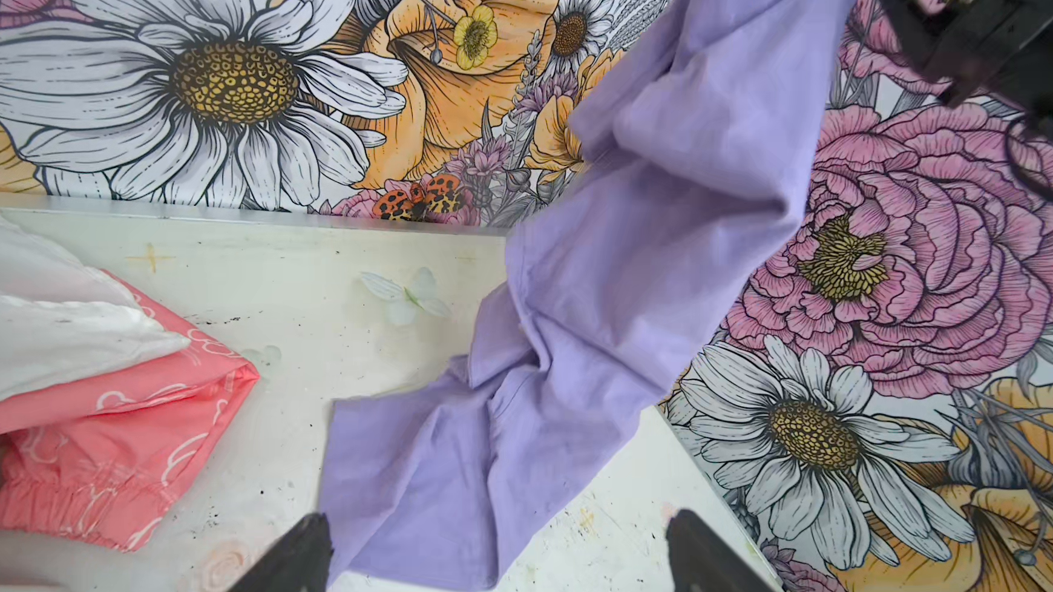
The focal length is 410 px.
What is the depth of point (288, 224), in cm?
49.0
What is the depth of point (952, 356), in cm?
46.8
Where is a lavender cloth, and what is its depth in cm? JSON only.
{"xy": [457, 463], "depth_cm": 39.2}
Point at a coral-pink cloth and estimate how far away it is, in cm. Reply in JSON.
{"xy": [114, 437], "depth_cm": 25.1}
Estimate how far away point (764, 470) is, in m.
0.616
